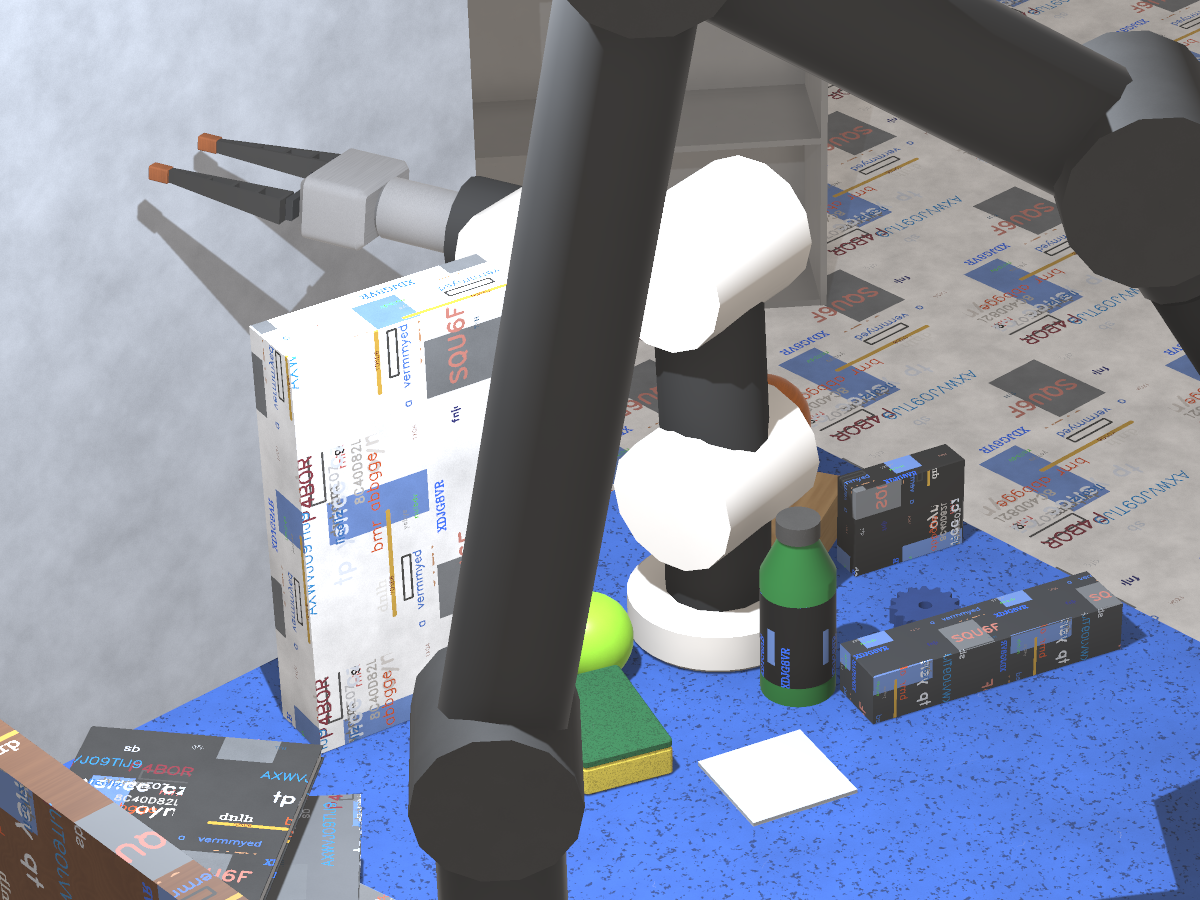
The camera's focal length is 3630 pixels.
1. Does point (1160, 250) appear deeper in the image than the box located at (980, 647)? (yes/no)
no
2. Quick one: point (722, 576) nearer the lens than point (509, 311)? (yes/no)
no
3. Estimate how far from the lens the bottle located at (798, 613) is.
The camera is separated from the bottle located at (798, 613) by 2.43m.
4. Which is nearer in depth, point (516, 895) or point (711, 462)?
The nearer to the camera, of point (516, 895) and point (711, 462), is point (516, 895).
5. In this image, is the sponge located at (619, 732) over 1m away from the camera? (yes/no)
yes
